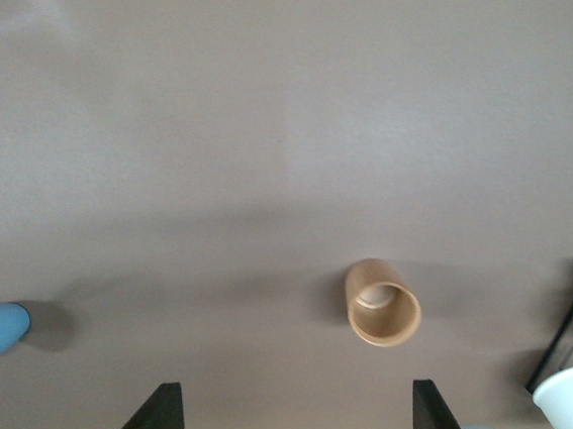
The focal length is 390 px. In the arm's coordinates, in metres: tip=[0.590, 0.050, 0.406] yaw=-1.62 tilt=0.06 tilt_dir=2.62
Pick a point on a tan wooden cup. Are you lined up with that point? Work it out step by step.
Tan wooden cup: at (383, 301)
Where the gripper would land: (323, 237)
Gap right in the picture ≈ 0.087 m
Gap up in the picture ≈ -0.093 m
Picture right, in the arm's axes = (cos(yaw), sin(yaw)) = (cos(-1.62), sin(-1.62)) = (-0.049, -0.999)
Picture up, in the arm's axes = (-sin(yaw), cos(yaw)) = (0.999, -0.049)
Move = gap right × picture right + gap up × picture up = 0.087 × (-0.049, -0.999) + (-0.093) × (0.999, -0.049) = (-0.097, -0.082) m
Target = tip + move = (0.590, 0.050) + (-0.097, -0.082) = (0.493, -0.032) m
Length of the move = √((-0.097)² + (-0.082)²) = 0.127 m
Lined up (within 0.02 m)? 0.127 ≥ 0.02, so no
